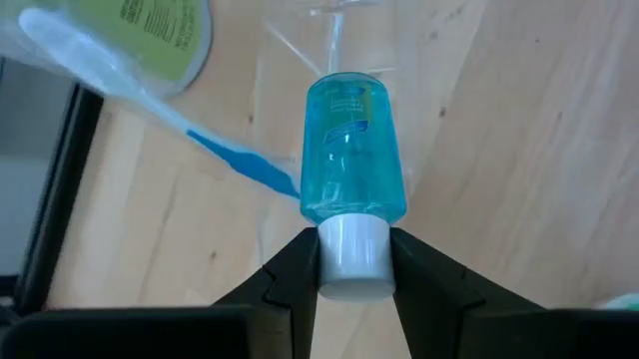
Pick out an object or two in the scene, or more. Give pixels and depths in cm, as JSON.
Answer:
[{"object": "blue toothpaste tube", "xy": [351, 150], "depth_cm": 11.0}]

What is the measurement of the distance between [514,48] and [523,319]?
19.1 centimetres

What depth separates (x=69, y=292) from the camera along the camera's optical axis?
318 mm

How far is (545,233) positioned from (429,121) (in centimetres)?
9.1

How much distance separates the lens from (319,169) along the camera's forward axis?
11.0 centimetres

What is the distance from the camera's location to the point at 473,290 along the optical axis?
0.065 m

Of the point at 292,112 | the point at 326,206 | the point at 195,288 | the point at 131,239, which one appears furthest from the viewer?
the point at 131,239

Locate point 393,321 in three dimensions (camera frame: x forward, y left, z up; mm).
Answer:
(206, -46, -89)

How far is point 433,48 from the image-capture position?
20.2cm

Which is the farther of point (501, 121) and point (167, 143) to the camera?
point (167, 143)

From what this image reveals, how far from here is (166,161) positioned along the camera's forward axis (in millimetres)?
278

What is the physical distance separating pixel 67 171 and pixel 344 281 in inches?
13.09

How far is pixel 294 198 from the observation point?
234 mm

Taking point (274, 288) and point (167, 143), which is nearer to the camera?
point (274, 288)

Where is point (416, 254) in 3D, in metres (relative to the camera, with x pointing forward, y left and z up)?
(0.084, -0.025, -0.019)

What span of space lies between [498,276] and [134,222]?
0.291 meters

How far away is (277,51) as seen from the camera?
24.1 centimetres

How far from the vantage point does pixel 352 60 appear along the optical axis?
0.722 feet
